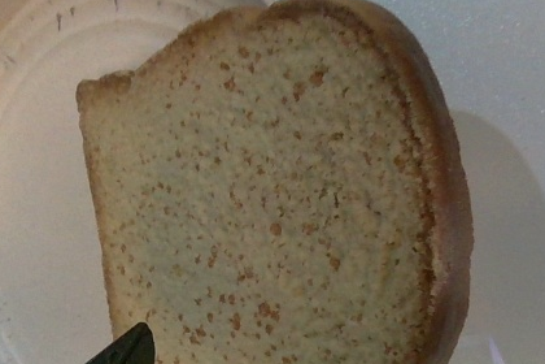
**Determine the left-right offset of the bread from the fingertips. Roughly is fine.**
Left: 0.02 meters.

**How much should the hand move up or down, in its own frame, to line up with the bread? Roughly is fine.**
Up: 0.01 meters.

**gripper pushed 0.02 meters where it points... still short of the bread? Return a boolean.**
True

